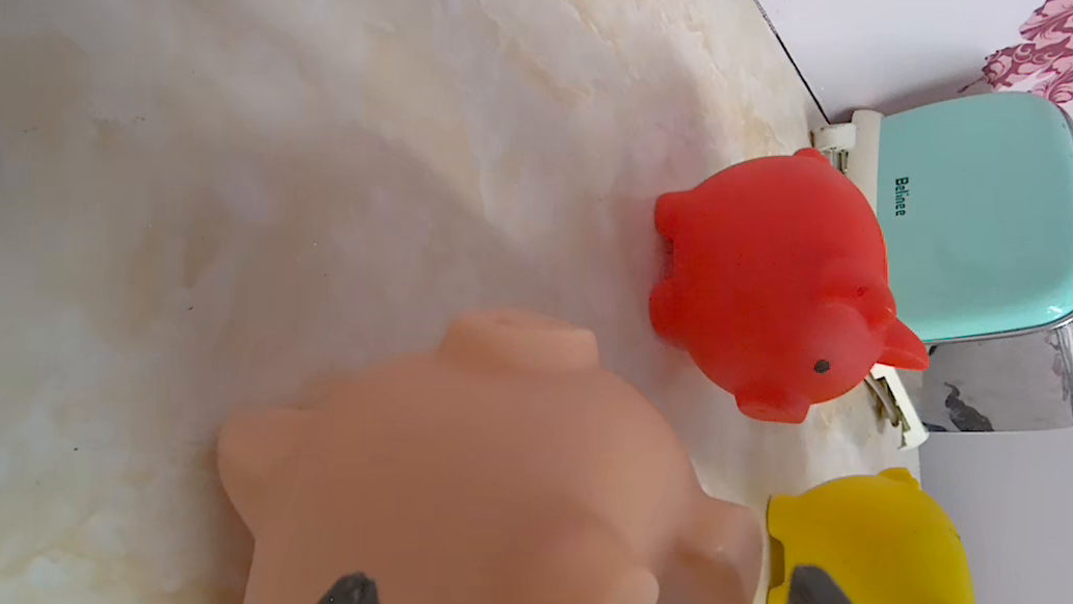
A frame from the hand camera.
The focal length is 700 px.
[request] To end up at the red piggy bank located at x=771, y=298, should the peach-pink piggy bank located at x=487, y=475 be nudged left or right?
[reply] right
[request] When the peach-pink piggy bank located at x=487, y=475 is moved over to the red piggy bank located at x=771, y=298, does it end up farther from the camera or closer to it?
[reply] farther
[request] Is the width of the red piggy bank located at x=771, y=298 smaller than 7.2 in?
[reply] yes
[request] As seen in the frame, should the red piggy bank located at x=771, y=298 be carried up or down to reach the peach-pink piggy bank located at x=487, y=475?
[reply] down
